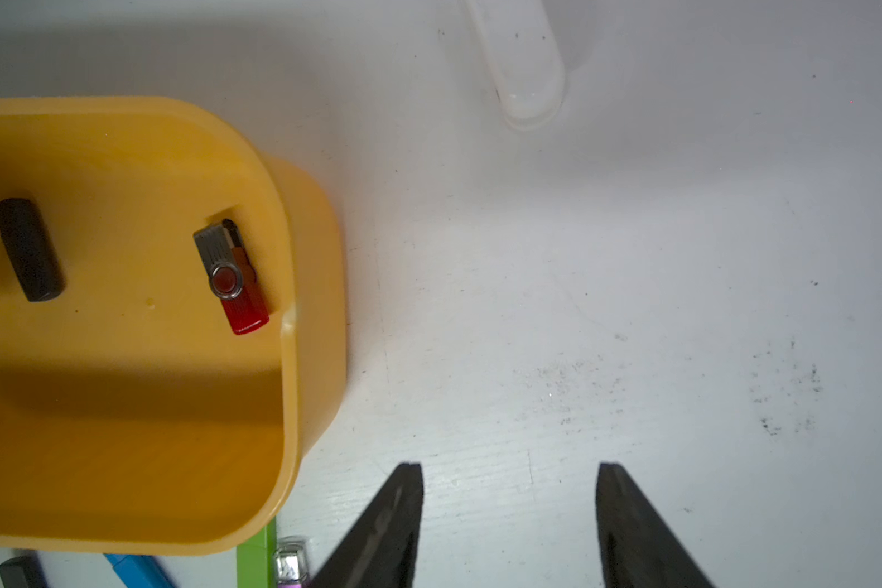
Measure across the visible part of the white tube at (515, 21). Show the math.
Actual size ~ 2.8 cm
Opposite edges: (477, 36), (545, 11)
Size in pixels = sqrt((545 - 477)**2 + (36 - 11)**2) = 72 px
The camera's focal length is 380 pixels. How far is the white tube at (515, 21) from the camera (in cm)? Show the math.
Distance from the camera = focal length * actual size / size in pixels = 380 * 2.8 / 72 = 14.8 cm
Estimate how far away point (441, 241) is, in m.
0.194
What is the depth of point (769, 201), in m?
0.184
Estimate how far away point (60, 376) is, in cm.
21.3
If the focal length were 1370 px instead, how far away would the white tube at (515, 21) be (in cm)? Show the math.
Distance from the camera = focal length * actual size / size in pixels = 1370 * 2.8 / 72 = 53.3 cm
